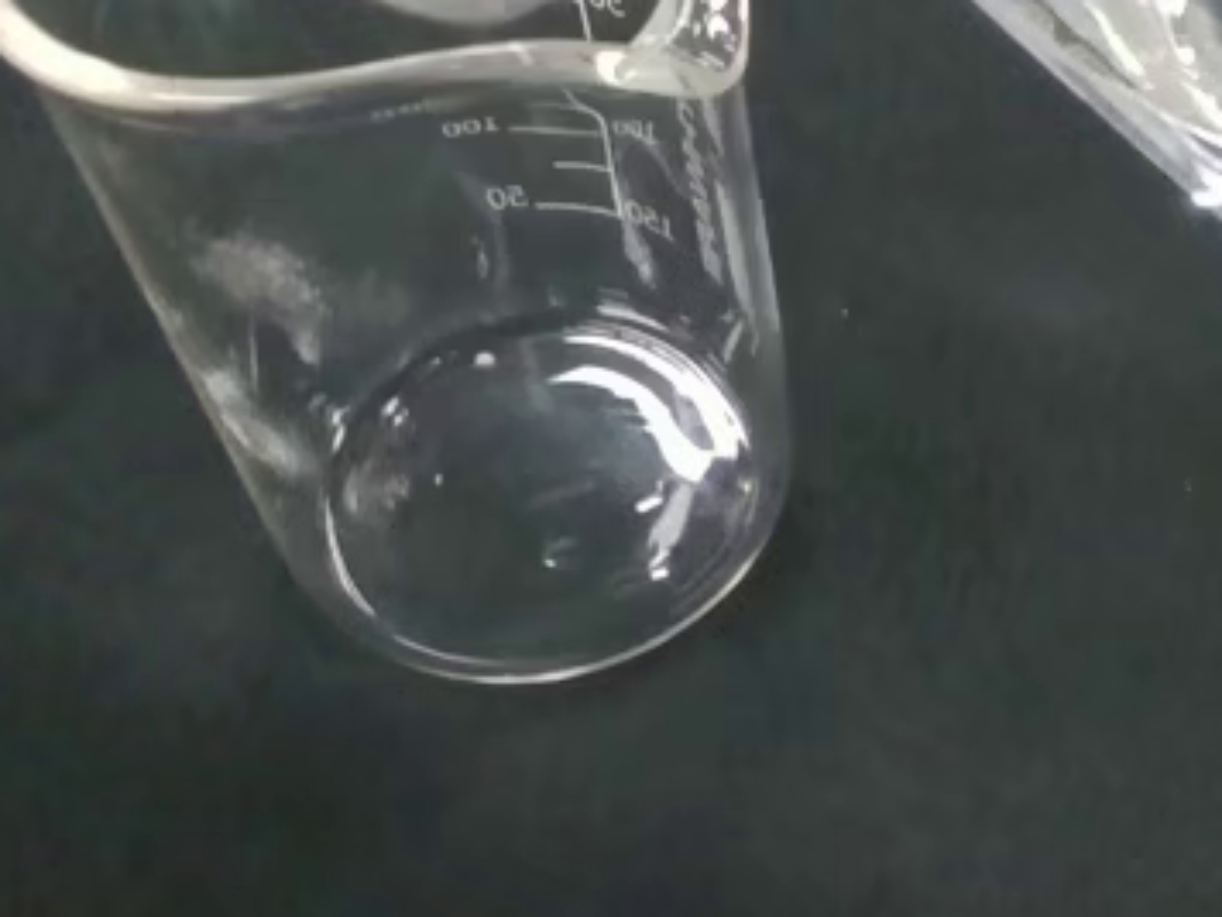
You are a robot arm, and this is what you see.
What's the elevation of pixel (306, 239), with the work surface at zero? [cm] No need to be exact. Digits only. 8
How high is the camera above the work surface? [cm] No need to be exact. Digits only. 21
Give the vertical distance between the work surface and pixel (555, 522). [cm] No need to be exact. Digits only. 2
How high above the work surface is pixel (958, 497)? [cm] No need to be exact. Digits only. 0
